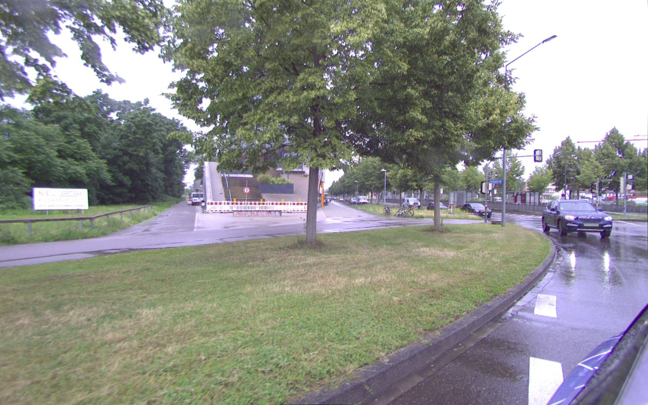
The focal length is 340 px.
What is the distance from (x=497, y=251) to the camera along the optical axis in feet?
30.2

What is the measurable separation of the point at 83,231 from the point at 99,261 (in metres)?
5.15

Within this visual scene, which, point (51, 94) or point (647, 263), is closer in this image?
point (51, 94)

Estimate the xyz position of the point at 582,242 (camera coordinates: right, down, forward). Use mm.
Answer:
(11642, 1868, 14835)

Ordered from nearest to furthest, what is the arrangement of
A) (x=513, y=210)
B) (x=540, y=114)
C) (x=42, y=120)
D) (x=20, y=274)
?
(x=20, y=274) → (x=540, y=114) → (x=42, y=120) → (x=513, y=210)

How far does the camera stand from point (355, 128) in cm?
1326

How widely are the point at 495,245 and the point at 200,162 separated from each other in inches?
366

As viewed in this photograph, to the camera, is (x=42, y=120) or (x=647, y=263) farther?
(x=42, y=120)

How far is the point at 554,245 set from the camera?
1075cm

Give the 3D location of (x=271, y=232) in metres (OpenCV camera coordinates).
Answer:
(-2.20, 1.48, 15.25)

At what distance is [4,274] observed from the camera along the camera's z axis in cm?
648

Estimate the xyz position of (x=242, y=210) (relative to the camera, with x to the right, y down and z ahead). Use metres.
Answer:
(-6.28, 0.92, 27.38)

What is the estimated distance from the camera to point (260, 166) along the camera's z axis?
9.52m

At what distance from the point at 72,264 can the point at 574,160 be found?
75642 mm

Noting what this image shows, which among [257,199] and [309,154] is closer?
[309,154]

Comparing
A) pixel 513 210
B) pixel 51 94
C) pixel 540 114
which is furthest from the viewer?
pixel 513 210

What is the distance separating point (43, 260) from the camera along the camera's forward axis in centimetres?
797

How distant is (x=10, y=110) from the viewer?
30859 mm

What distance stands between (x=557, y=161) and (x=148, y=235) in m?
73.5

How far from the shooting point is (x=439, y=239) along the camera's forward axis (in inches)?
533

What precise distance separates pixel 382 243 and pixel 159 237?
829 cm

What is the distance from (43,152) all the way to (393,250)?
116 feet

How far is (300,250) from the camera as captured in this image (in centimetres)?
1010
